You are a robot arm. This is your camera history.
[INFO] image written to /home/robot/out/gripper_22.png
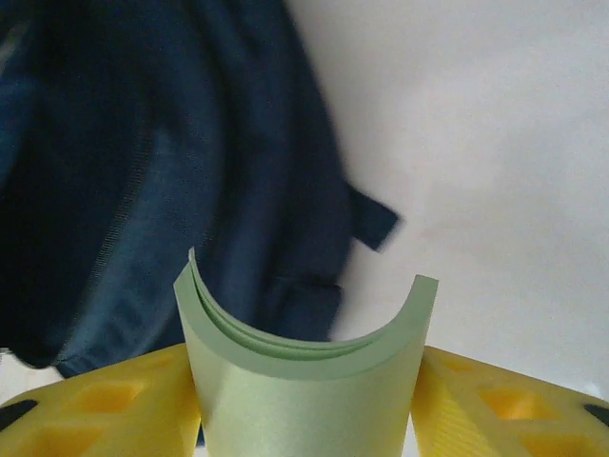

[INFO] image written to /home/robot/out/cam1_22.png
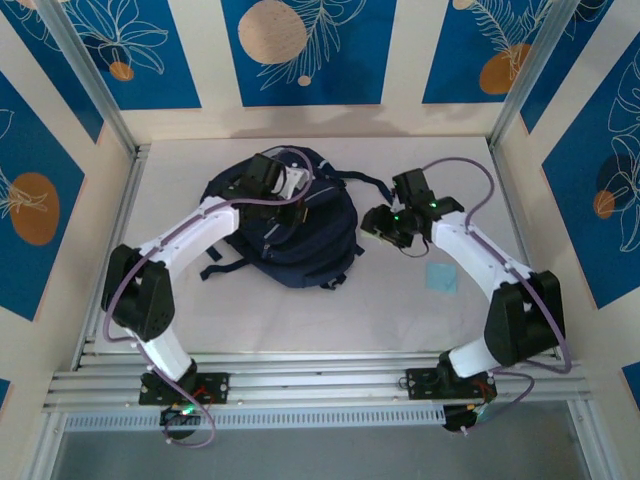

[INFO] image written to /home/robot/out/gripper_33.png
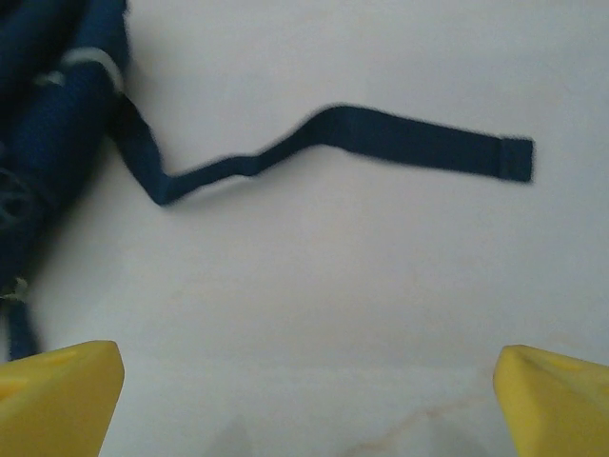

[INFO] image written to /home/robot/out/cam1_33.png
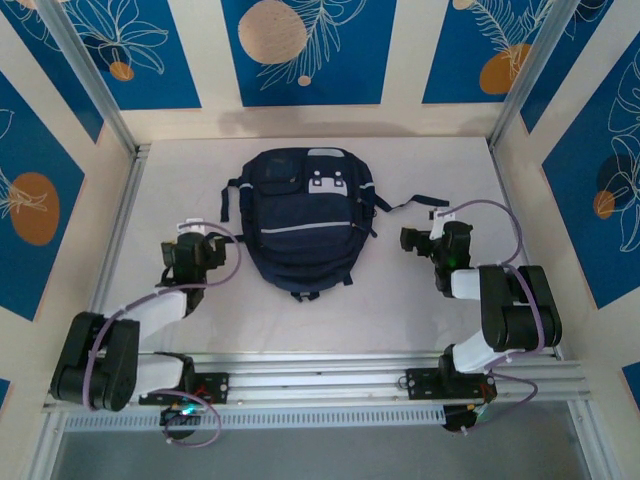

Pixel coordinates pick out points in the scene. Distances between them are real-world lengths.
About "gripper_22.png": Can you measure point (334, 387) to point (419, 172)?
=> I'd say 6.0 inches.
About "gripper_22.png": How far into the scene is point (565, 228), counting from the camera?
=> It's about 6.6 inches away.
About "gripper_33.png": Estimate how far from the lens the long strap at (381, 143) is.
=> The camera is 7.8 inches from the long strap at (381, 143).
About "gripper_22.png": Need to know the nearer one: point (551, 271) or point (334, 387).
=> Closer: point (334, 387)
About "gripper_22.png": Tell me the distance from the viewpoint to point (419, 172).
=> I'd estimate 7.7 inches.
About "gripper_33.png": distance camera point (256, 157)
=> I'd estimate 7.6 inches.
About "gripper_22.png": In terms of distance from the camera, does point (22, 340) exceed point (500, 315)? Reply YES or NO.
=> YES
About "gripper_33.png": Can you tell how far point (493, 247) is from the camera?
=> Looks like 6.3 inches.
